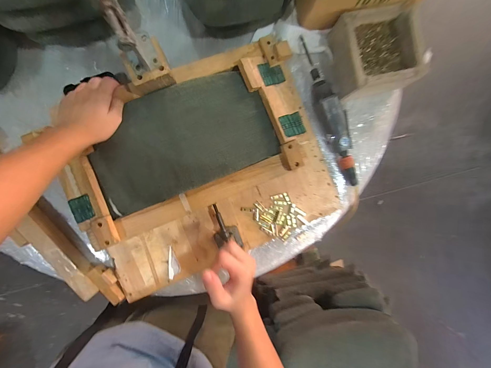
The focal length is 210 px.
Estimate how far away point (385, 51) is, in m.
0.451
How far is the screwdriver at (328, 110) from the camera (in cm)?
49.9
